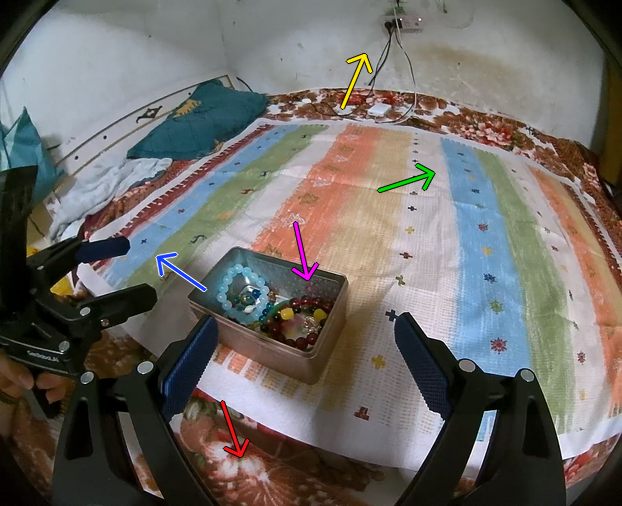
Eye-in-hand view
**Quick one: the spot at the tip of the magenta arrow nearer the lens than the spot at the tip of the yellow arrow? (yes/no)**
yes

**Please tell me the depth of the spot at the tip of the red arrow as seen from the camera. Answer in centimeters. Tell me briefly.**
13.7 cm or so.

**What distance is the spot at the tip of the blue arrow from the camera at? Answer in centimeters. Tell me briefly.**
Its depth is about 36.6 cm.

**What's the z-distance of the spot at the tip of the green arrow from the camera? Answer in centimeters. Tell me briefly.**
It's 47.9 cm away.

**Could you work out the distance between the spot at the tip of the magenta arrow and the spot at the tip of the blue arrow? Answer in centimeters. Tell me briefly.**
About 29.3 cm.

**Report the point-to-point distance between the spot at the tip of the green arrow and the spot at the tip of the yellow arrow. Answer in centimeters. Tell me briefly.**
Close to 78.8 cm.

